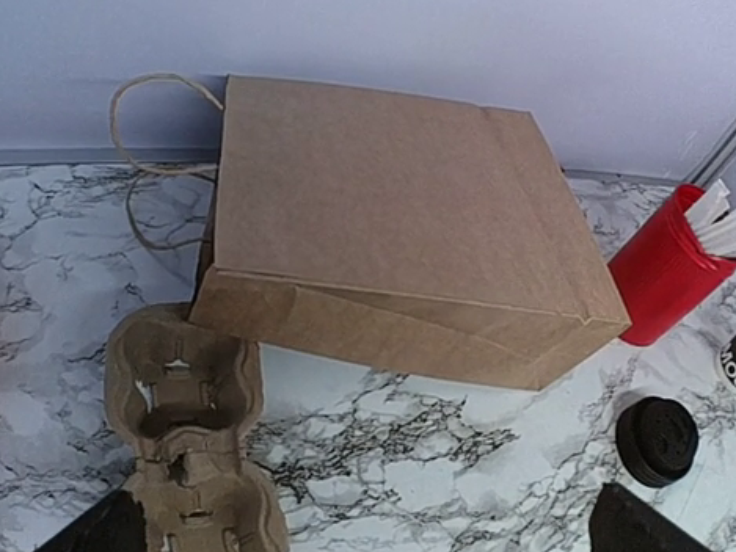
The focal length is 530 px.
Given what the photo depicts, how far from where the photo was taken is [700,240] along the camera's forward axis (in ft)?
1.384

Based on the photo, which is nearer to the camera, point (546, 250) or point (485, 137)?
point (546, 250)

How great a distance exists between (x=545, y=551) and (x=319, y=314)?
26.5 centimetres

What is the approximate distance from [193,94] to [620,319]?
1.407ft

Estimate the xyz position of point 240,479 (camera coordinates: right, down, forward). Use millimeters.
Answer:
(-79, 128, 311)

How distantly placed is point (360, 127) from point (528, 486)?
1.050ft

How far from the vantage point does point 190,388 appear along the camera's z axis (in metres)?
0.367

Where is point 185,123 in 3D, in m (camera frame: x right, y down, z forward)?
(-0.184, -0.154, 0.499)

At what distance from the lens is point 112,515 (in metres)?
0.084

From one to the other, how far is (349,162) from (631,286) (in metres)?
0.331

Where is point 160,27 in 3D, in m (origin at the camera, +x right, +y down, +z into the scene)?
(-0.182, -0.217, 0.405)

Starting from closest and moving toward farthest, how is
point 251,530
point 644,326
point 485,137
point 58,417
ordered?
1. point 251,530
2. point 58,417
3. point 485,137
4. point 644,326

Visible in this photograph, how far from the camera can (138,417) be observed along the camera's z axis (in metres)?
0.328

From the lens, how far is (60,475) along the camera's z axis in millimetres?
302

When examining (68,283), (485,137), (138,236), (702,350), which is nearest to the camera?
(68,283)

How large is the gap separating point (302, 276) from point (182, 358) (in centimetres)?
15.2

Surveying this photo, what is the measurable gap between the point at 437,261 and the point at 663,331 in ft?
1.133

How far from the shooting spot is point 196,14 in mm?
406

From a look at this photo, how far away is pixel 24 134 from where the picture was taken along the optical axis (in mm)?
443

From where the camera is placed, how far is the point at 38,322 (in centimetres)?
35.9

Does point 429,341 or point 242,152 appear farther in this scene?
point 429,341

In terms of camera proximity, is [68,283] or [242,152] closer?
[242,152]

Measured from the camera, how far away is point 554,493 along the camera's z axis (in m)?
0.402
